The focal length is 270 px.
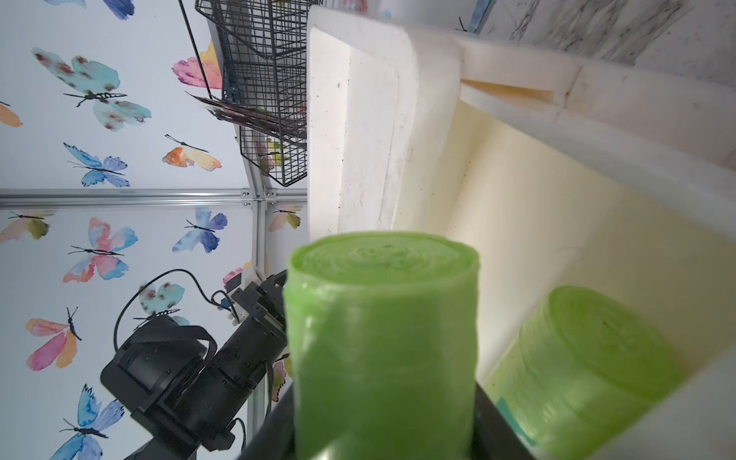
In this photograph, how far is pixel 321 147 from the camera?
0.302 metres

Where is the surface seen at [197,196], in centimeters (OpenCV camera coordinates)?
(-44.0, -8.3, 72.6)

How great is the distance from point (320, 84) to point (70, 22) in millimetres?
408

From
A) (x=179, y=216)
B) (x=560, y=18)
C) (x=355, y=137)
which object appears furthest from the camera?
(x=179, y=216)

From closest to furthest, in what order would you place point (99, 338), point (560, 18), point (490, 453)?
point (490, 453) → point (560, 18) → point (99, 338)

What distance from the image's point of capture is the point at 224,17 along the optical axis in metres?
0.369

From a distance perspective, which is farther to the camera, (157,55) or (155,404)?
(157,55)

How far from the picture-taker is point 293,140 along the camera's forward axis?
0.447 m

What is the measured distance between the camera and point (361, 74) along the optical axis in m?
0.224

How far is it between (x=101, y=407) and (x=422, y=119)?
80.2cm

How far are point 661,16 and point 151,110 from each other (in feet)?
2.341

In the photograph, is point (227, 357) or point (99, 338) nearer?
point (227, 357)

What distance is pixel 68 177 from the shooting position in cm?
62.3

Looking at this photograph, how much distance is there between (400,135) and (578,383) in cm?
11.0

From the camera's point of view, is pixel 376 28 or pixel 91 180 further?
pixel 91 180

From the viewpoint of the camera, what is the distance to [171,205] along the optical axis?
2.381 feet

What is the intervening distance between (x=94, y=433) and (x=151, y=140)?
0.541 m

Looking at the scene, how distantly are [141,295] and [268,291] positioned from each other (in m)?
0.530

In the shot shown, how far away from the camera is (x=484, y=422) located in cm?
6.8

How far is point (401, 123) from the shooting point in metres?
0.119

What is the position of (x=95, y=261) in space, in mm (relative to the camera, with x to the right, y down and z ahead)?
(-625, 68, 650)

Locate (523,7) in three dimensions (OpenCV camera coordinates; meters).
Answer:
(0.204, -0.272, 0.350)

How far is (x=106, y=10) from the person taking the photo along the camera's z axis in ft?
1.244
